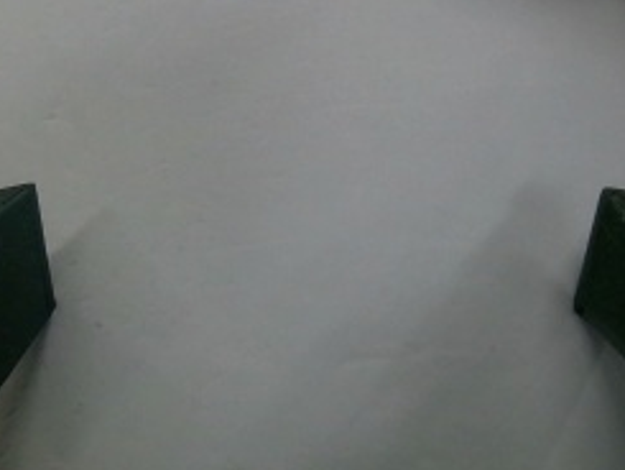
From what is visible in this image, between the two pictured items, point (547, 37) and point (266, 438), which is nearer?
point (266, 438)

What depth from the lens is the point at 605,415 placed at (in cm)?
9.4

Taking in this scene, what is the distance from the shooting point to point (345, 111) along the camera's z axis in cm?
11.4

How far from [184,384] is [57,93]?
66 mm

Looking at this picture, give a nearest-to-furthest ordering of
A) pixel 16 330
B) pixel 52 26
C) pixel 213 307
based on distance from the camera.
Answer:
pixel 16 330
pixel 213 307
pixel 52 26

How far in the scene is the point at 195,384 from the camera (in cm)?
9.1

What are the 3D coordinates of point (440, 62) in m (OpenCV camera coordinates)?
(0.028, -0.038, 0.122)

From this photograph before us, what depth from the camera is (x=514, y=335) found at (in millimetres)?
99

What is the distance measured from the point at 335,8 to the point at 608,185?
6.9cm

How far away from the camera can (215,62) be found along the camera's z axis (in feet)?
0.383

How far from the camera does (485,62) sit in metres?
0.123

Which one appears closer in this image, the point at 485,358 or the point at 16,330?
the point at 16,330

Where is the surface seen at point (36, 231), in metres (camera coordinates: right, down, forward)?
(-0.042, -0.001, 0.081)

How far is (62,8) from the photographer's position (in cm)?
11.9

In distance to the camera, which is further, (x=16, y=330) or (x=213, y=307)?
(x=213, y=307)

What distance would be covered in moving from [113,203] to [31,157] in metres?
0.020

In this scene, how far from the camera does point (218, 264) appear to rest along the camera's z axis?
0.099m

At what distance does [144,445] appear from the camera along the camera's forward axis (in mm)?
87

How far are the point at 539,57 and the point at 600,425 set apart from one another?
77mm

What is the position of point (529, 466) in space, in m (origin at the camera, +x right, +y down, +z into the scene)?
(0.034, 0.036, 0.090)

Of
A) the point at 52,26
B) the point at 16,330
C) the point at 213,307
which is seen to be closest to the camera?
the point at 16,330

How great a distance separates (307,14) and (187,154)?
4.4 centimetres

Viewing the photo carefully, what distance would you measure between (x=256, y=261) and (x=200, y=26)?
0.186 ft
